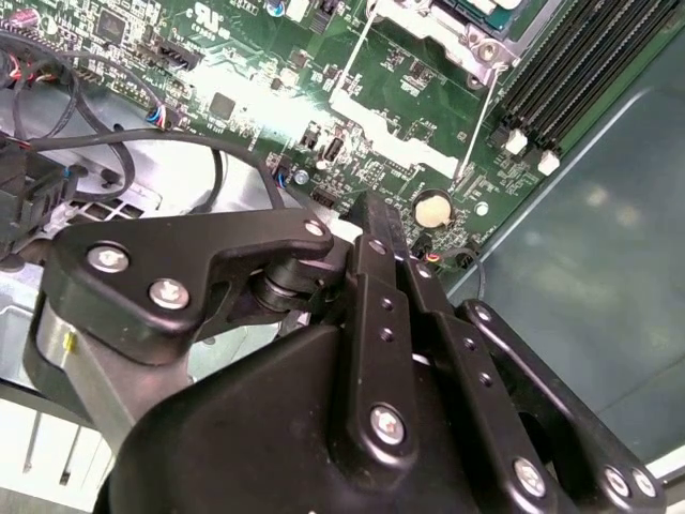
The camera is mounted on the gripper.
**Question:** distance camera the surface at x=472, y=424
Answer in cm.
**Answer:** About 7.7 cm from the camera.

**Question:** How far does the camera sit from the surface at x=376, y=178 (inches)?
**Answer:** I'd say 9.1 in.

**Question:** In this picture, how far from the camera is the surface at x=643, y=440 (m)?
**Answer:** Approximately 0.119 m.

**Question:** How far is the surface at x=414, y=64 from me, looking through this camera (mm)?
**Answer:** 199 mm from the camera.

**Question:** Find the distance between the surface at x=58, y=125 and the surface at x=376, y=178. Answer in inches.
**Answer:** The distance is about 6.5 in.

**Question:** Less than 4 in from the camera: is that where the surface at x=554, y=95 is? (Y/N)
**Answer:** N.

